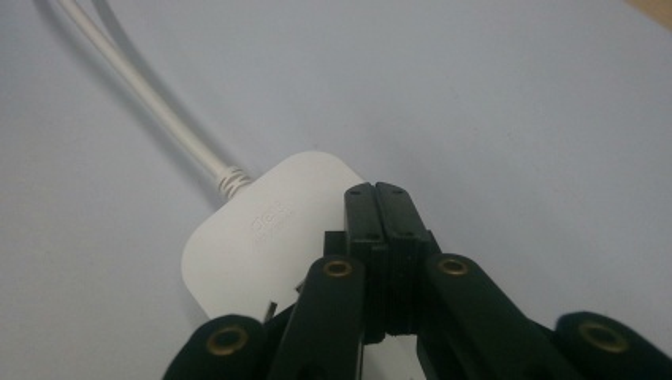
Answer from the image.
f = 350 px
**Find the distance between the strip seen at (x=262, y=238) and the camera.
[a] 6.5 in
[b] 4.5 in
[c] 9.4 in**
b

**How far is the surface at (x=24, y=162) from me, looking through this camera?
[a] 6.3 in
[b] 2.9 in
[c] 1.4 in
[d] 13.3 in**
a

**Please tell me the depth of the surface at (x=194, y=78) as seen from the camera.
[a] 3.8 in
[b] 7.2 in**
b

